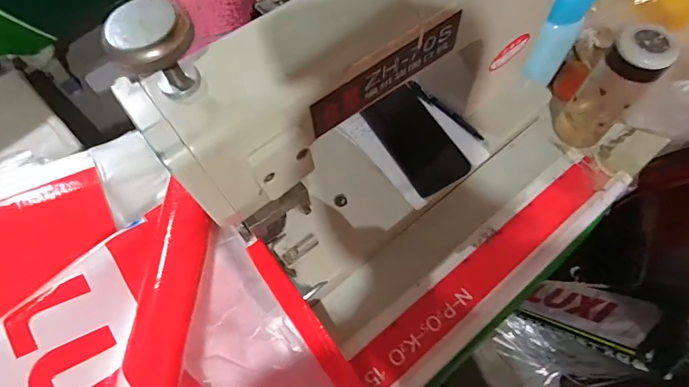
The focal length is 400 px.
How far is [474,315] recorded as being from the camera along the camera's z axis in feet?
1.577

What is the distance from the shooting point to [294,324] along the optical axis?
43.7 centimetres

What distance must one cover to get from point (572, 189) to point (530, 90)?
0.153m

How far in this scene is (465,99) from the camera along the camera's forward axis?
1.646ft

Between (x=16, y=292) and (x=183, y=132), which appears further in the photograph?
(x=16, y=292)

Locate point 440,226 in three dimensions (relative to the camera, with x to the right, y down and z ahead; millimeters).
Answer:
(125, 43, 514)

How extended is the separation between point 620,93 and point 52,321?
0.646 meters

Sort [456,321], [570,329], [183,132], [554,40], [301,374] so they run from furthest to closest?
[570,329], [554,40], [456,321], [301,374], [183,132]

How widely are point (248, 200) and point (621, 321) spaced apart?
2.696 feet

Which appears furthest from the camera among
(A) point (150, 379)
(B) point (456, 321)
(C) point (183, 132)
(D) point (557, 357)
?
(D) point (557, 357)

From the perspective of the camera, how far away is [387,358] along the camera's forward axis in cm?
46.2

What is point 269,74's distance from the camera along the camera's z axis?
280mm

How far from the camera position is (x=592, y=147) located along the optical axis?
1.846 feet

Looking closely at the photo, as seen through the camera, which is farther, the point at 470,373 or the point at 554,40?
the point at 470,373

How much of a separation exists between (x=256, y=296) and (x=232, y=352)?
0.218 ft

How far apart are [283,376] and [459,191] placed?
0.312 metres

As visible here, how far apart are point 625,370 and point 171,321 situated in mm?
871

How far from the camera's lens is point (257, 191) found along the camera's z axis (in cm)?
34.6

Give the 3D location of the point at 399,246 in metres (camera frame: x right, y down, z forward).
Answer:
(0.069, 0.067, 0.500)

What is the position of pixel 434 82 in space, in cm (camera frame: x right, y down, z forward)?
(12.0, -14.8, 52.9)

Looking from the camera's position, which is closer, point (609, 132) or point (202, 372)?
point (202, 372)

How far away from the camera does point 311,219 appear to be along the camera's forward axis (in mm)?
487

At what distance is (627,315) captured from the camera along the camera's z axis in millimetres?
817
